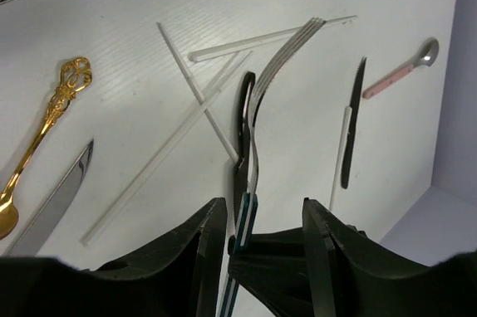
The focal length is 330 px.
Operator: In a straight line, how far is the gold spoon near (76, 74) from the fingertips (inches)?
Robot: The gold spoon near (76, 74) lies roughly 6.8 in from the fingertips.
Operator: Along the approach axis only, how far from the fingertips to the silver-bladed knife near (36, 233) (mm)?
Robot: The silver-bladed knife near (36, 233) lies ahead of the gripper tips, along the gripper axis, by 39 mm.
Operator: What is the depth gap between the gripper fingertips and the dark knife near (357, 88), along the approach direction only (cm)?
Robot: To be level with the dark knife near (357, 88), the gripper must still advance 29.8 cm.
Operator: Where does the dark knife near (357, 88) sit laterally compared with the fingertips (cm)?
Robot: Measured left/right from the fingertips, the dark knife near (357, 88) sits 13.2 cm to the right.
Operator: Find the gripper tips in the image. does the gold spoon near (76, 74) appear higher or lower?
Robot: In the image, the gold spoon near (76, 74) appears higher than the gripper tips.
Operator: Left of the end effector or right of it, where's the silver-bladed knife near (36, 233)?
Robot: Measured against the claw, the silver-bladed knife near (36, 233) lies left.
